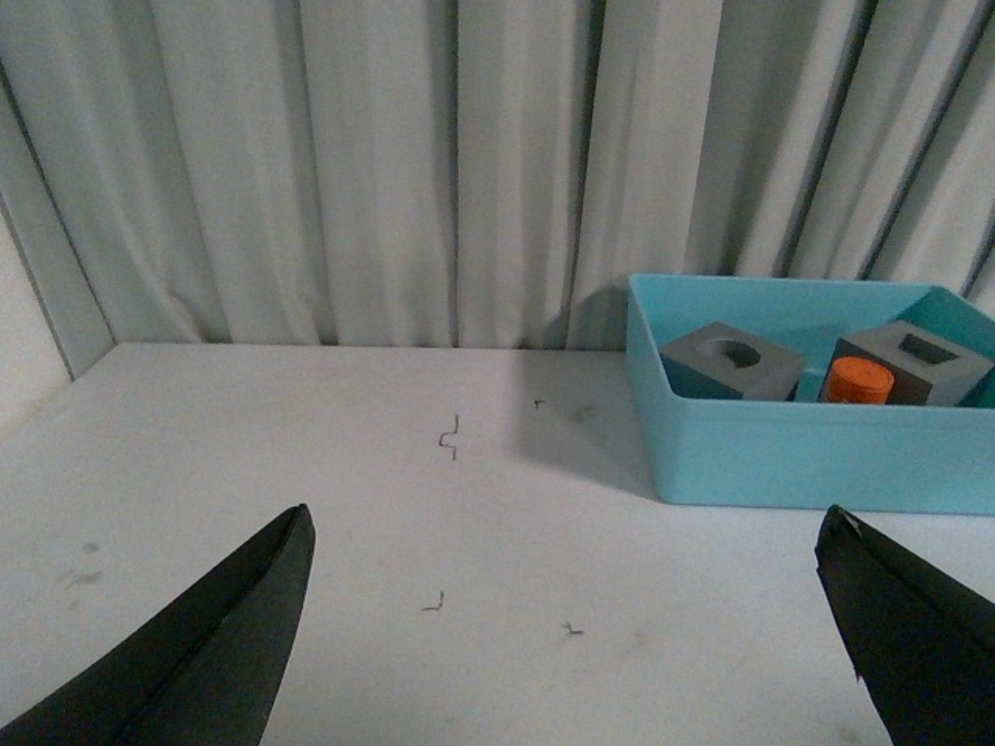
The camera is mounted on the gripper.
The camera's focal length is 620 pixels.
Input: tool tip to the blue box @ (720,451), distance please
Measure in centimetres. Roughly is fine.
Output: ~38 centimetres.
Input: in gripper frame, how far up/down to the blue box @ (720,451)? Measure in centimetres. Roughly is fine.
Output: 20 centimetres down.
